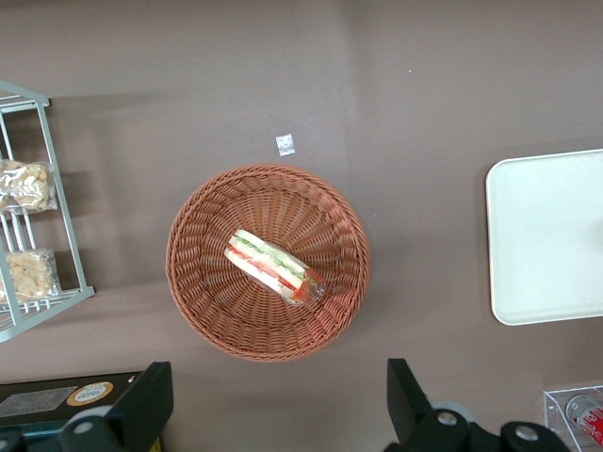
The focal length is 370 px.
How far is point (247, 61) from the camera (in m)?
0.548
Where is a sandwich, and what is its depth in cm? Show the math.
Position in the image: (274, 266)
Edges: (264, 284), (286, 252)
Apparent size = sqrt((286 - 264)**2 + (284 - 252)**2) = 39 px
True size ~ 5.2 cm
Depth = focal length * true size / apparent size = 370 * 5.2 / 39 = 49.3 cm
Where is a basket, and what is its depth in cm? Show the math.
Position in the image: (203, 293)
Edges: (166, 263), (369, 263)
Apparent size = 369 - 166 = 203 px
True size ~ 29.6 cm
Depth = focal length * true size / apparent size = 370 * 29.6 / 203 = 54.0 cm
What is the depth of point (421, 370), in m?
0.602
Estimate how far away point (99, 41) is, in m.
0.547
